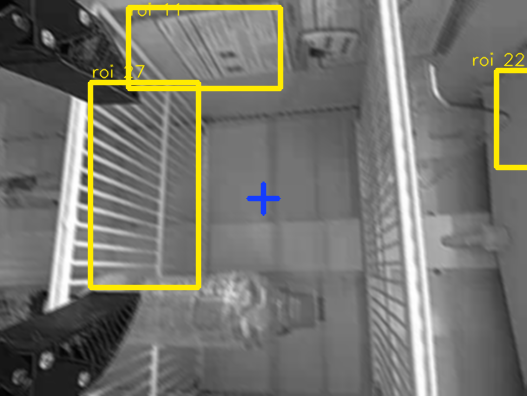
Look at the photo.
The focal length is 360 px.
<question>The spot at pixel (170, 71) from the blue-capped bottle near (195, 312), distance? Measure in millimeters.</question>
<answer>347 mm</answer>
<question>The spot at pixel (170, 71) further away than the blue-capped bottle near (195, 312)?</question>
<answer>Yes</answer>
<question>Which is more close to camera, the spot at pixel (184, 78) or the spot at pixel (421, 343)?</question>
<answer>The spot at pixel (421, 343)</answer>
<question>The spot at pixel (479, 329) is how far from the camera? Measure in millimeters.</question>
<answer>526 mm</answer>
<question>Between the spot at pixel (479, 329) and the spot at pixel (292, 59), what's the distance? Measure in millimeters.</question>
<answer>475 mm</answer>
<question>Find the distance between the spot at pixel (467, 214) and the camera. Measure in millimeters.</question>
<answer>557 mm</answer>
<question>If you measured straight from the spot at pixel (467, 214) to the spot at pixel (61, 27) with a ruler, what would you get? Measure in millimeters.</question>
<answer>589 mm</answer>
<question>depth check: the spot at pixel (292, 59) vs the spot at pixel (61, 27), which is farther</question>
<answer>The spot at pixel (292, 59)</answer>
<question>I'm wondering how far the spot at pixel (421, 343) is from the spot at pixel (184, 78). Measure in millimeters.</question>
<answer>446 mm</answer>
